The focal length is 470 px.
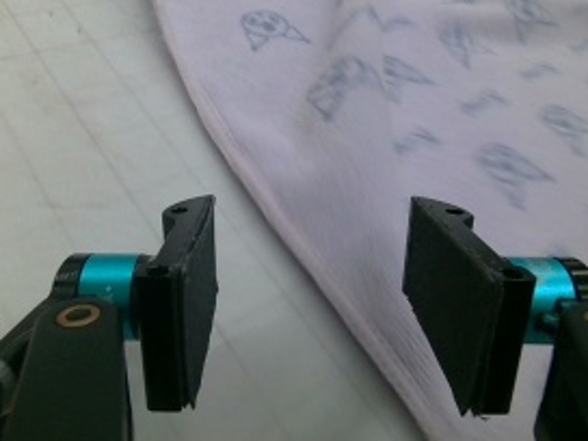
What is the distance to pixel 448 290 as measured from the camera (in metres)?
0.09

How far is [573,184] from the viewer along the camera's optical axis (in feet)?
0.61

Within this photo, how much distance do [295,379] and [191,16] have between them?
0.15 meters

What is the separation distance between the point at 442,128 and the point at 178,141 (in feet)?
0.34

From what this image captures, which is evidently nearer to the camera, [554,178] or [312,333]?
[312,333]

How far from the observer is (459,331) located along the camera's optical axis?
8.0 cm

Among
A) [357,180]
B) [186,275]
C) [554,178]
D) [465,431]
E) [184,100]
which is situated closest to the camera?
[186,275]

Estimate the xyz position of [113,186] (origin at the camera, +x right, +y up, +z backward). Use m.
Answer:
(-0.052, 0.010, -0.131)

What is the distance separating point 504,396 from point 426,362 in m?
0.03

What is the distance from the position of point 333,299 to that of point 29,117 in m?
0.11

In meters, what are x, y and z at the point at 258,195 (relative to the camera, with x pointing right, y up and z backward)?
(-0.010, 0.007, -0.130)

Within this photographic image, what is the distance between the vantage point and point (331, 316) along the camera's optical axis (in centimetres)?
11.7

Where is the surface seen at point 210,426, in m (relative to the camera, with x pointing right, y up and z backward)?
(-0.018, -0.044, -0.100)

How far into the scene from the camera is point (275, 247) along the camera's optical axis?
0.13m

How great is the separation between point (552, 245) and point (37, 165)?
0.537 ft

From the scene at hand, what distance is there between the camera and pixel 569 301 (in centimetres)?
7.6

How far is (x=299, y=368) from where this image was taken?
11.4 cm

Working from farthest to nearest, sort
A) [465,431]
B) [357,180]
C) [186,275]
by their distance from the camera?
[357,180] > [465,431] > [186,275]

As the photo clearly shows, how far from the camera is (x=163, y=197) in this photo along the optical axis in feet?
0.44

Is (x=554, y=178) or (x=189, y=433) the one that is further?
(x=554, y=178)

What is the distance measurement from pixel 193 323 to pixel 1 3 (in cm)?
16.4

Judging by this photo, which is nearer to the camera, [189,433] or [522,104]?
[189,433]

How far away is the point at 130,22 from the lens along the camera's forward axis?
0.591 ft
